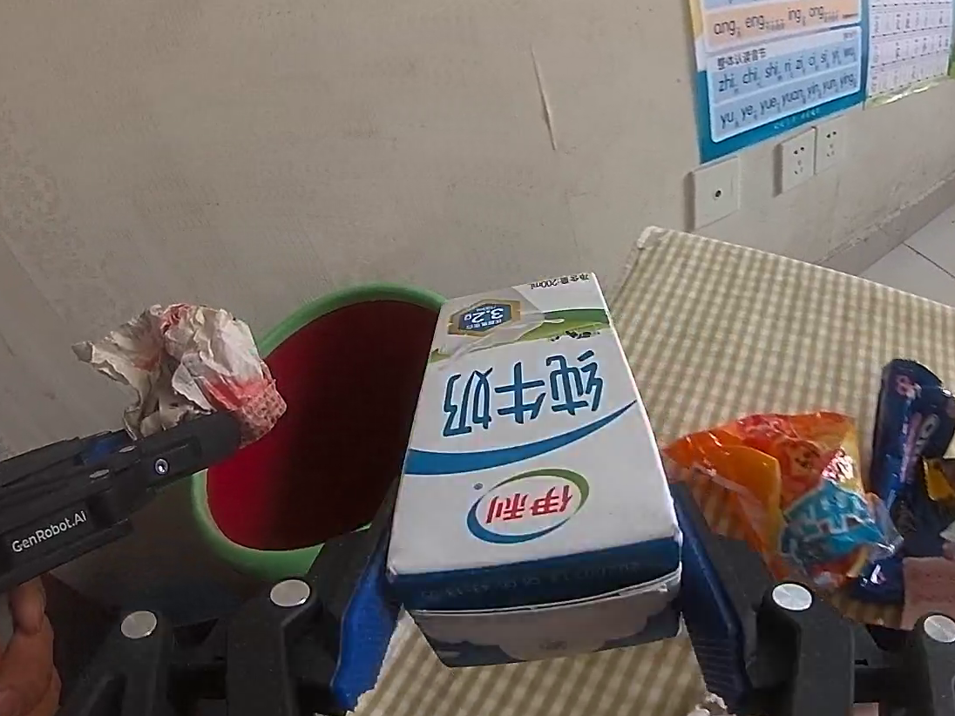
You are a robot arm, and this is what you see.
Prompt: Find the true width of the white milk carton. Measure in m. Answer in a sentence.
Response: I'd say 0.050 m.

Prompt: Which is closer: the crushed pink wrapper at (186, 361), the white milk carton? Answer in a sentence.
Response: That would be the white milk carton.

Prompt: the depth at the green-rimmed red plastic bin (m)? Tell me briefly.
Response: Somewhere near 0.461 m.

